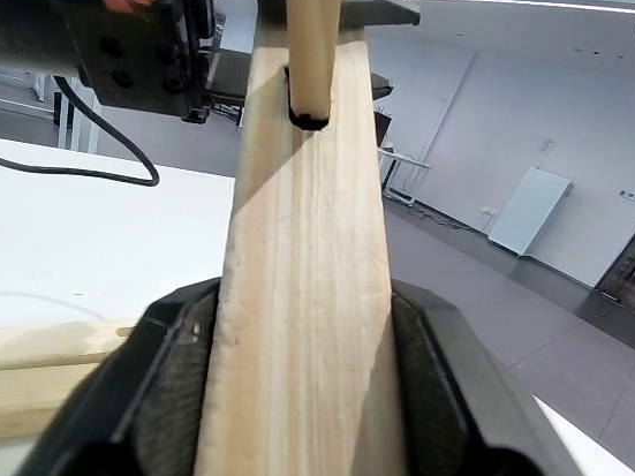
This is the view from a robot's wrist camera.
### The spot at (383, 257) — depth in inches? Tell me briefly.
The depth of the spot at (383, 257) is 3.4 inches.

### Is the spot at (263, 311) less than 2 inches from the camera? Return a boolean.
false

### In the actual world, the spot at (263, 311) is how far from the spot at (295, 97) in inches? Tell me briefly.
The distance from the spot at (263, 311) to the spot at (295, 97) is 2.2 inches.

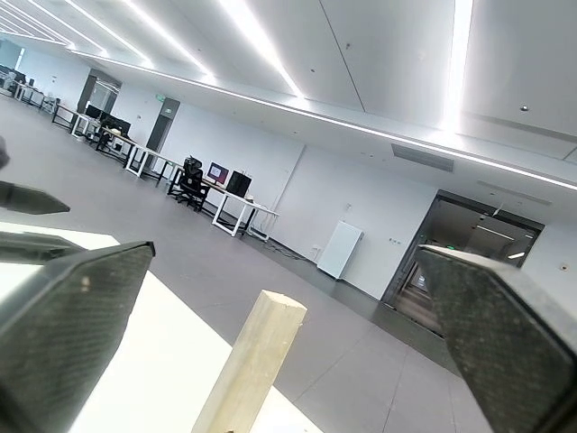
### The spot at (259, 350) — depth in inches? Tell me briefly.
The depth of the spot at (259, 350) is 7.0 inches.

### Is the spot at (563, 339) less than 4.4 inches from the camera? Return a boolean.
true

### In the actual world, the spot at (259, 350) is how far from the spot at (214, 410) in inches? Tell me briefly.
The distance from the spot at (259, 350) to the spot at (214, 410) is 1.8 inches.

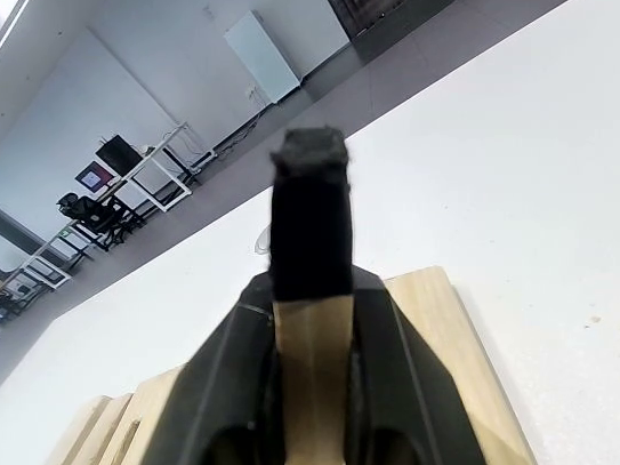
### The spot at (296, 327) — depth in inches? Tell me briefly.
The depth of the spot at (296, 327) is 2.4 inches.

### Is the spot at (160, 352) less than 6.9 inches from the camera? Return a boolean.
false

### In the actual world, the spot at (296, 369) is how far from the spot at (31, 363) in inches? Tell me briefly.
The distance from the spot at (296, 369) to the spot at (31, 363) is 30.4 inches.

